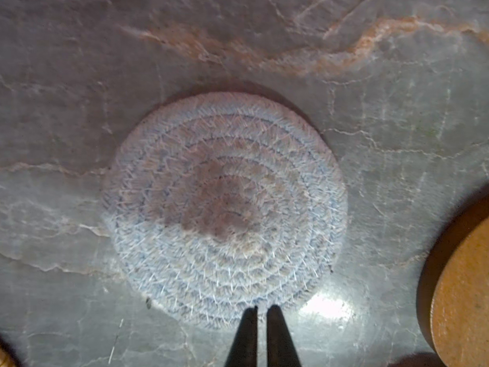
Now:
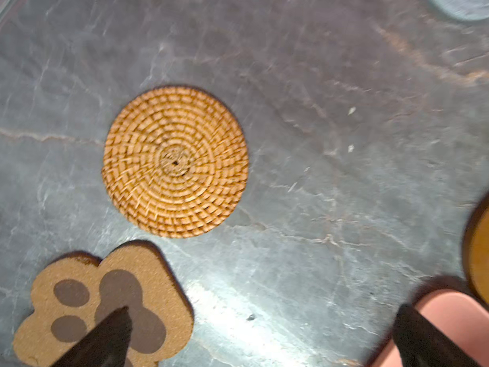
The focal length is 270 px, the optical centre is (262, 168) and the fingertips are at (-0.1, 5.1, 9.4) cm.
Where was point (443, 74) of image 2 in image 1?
[306, 66]
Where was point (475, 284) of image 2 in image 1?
out of view
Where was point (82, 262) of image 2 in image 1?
out of view
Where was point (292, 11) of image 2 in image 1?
out of view
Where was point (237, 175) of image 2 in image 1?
out of view
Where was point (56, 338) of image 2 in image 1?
out of view
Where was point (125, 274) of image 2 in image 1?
out of view
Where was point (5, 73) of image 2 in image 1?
out of view
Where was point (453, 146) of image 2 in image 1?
[364, 181]
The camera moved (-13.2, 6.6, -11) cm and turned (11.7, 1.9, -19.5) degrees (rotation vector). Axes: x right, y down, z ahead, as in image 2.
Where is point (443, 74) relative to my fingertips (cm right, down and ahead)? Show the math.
Match in image 1: (306, 66)
Lens distortion: small
Without the rotation = (306, 66) rotated by (-11.7, -1.9, 19.5) degrees = (316, 142)
Disparity in x = 316 - 443 = -127 px
Pixels from centre = 316 - 262 = 54 px
Depth = (focal length · move right - pixels from centre · move ahead) / disparity = (270 · (-13.2) - 54 · (-11)) / (-127) = (-3564 - (-594)) / (-127) = -2970 / (-127) = 23.4 cm
Right of the camera ≈ 15.7 cm
Down from the camera ≈ -7.6 cm
Offset = (right, down, depth) - fingertips = (15.7, -7.6, 23.4) - (-0.1, 5.1, 9.4) = (15.8, -12.7, 14.0) cm
Is that point where the fingertips would close? no
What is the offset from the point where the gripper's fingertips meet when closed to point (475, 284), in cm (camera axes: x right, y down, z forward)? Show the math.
Match in image 1: out of view, so can't triangulate
Depth by eye ≈ 23.5 cm
Right of the camera ≈ 18.6 cm
Down from the camera ≈ 9.4 cm
Offset = (right, down, depth) - fingertips = (18.6, 9.4, 23.5) - (-0.1, 5.1, 9.4) = (18.7, 4.3, 14.1) cm
Is that point where the fingertips would close? no
